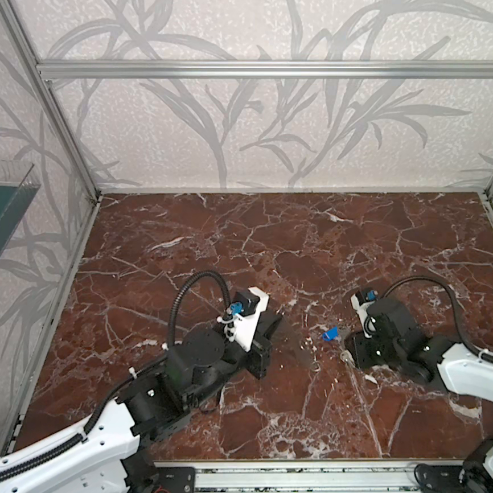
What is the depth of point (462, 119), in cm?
110.7
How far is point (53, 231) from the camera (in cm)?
108.4
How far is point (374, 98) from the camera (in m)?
1.058
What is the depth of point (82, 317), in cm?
97.7
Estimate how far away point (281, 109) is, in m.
1.073
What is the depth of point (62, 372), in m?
0.895
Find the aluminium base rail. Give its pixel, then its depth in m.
(373, 488), 0.770 m
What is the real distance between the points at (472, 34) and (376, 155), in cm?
37.7
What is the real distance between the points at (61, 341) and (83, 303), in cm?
10.0
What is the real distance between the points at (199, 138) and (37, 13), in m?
0.443
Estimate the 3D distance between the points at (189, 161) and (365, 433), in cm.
82.5
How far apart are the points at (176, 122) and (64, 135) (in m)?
0.285
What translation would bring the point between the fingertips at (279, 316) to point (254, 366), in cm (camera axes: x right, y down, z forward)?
-4.1, 6.2, -7.6
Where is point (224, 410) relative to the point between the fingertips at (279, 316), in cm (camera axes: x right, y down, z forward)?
-11.0, 21.2, 11.2
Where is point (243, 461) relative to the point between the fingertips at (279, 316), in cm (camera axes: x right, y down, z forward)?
-6.7, 28.6, 5.9
